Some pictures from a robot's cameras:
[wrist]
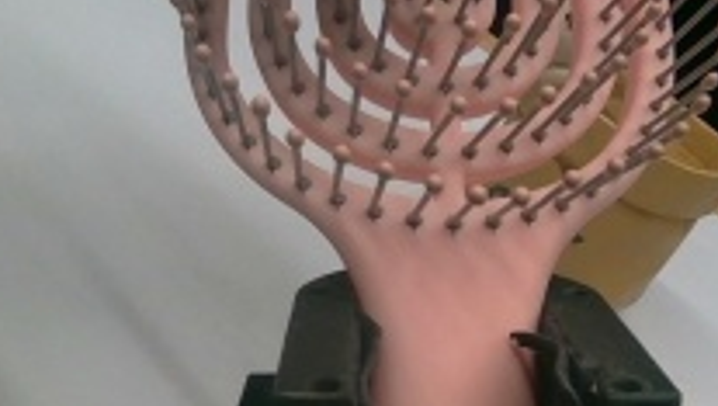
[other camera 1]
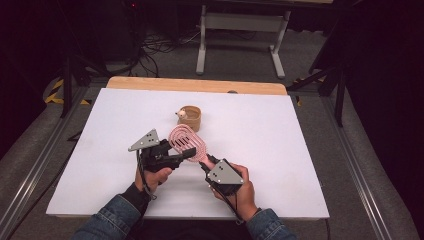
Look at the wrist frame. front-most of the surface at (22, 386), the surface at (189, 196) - The surface at (22, 386)
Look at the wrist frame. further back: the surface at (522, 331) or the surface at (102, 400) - The surface at (102, 400)
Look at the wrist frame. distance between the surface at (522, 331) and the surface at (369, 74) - 3.8 centimeters
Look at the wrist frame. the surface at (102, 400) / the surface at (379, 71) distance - 12.0 centimeters
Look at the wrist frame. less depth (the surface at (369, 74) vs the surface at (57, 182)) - The surface at (369, 74)
